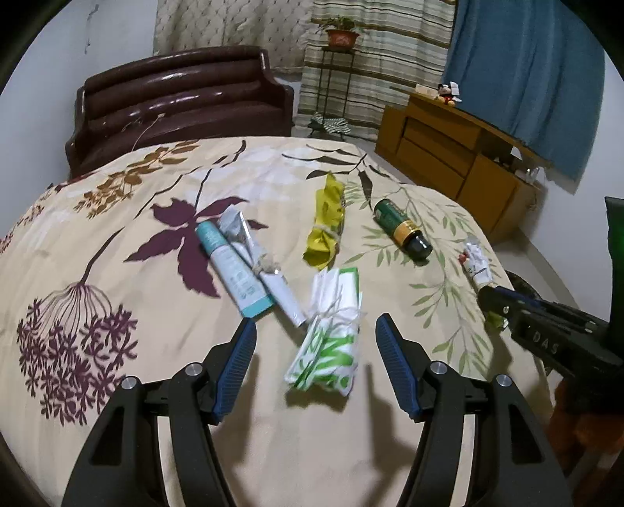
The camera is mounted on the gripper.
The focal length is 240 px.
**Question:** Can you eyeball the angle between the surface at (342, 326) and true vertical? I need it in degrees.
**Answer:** 76

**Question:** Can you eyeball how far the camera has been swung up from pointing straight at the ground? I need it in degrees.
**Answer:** 45

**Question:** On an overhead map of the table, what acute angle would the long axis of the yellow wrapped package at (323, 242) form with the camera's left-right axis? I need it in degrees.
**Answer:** 82

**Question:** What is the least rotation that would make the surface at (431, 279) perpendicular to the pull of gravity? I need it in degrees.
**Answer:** 0

